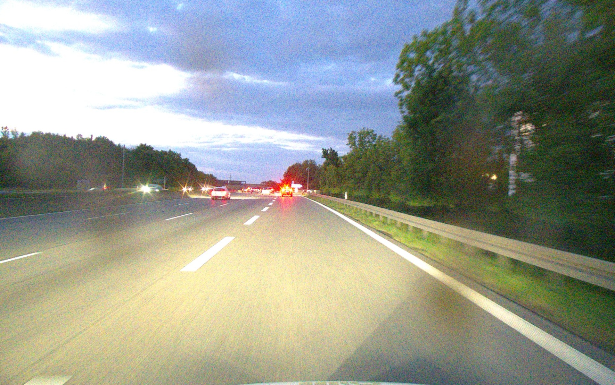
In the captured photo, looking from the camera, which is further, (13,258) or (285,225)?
(285,225)

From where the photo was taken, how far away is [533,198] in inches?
554

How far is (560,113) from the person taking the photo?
14636 millimetres

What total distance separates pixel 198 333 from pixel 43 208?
85.6ft

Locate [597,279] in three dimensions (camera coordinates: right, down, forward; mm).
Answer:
(3431, 1036, 6219)

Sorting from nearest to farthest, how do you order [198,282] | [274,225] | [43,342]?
[43,342]
[198,282]
[274,225]

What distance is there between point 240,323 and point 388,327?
1.67 meters

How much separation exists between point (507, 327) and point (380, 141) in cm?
5071

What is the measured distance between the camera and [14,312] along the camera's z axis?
248 inches

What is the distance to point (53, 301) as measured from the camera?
22.8 ft

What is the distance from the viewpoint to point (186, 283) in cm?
831

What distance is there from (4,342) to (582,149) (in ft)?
39.7

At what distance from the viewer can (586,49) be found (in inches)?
460

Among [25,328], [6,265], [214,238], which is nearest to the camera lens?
[25,328]

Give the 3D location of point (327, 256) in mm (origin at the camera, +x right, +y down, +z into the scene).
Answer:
(352, 1456, 11780)

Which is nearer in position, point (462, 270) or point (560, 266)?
point (560, 266)

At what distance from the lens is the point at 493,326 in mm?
5874

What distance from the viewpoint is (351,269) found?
985 cm

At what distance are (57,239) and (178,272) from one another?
24.1 ft

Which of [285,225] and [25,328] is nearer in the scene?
[25,328]

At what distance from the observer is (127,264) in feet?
33.7

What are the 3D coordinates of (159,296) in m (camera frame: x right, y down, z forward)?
(-2.14, 1.43, 7.20)

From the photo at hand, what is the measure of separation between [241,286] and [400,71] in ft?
68.2
